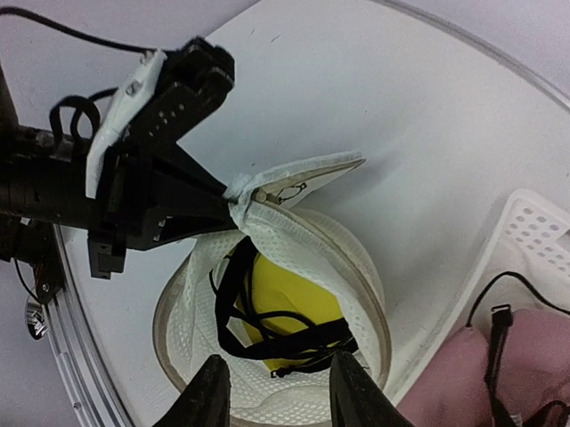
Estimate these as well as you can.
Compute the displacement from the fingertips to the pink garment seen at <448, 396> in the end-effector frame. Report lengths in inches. 5.5 inches right, then 5.2 inches down, then 1.8 inches forward.
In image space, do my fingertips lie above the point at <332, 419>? Yes.
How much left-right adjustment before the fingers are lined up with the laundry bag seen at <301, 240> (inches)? 0.5 inches right.
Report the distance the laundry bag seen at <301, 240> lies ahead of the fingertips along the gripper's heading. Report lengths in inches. 3.8 inches.
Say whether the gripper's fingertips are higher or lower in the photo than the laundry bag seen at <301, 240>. Lower.
